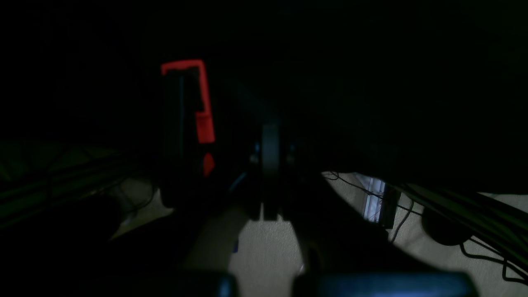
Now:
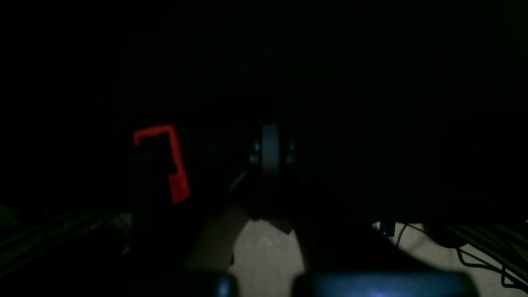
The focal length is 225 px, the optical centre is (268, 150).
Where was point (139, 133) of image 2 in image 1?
[167, 65]
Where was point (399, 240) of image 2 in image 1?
[396, 234]
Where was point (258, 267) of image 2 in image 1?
[254, 249]
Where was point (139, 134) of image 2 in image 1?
[167, 67]
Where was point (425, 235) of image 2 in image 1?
[422, 230]
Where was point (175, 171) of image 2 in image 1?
[202, 109]
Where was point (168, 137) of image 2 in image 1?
[197, 73]
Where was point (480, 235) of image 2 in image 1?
[483, 224]
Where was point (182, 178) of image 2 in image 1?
[208, 117]
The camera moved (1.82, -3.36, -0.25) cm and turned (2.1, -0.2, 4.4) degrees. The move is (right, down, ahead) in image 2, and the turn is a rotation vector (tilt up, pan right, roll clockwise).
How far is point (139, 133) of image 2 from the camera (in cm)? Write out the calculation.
Match in image 1: (167, 65)
Lens distortion: small
With the camera's turn undone = (167, 65) rotated by (-2.1, 0.2, -4.4) degrees = (163, 82)
Shift in y = 82 − 133 = -51 px
Pixels from centre = 82 − 150 = -68 px
Depth = (focal length × move down − pixels from centre × move ahead) ÷ shift = (225 × (-3.36) − (-68) × (-0.25)) ÷ (-51) = (-756 − 17) ÷ (-51) = -773 ÷ (-51) = 15.2 cm
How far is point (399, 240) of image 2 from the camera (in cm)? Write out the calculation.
Match in image 1: (396, 234)
Lens distortion: small
With the camera's turn undone = (396, 234) rotated by (-2.1, 0.2, -4.4) degrees = (405, 233)
Shift in y = 233 − 240 = -7 px, too small to triangulate
Depth by eye ≈ 88.6 cm
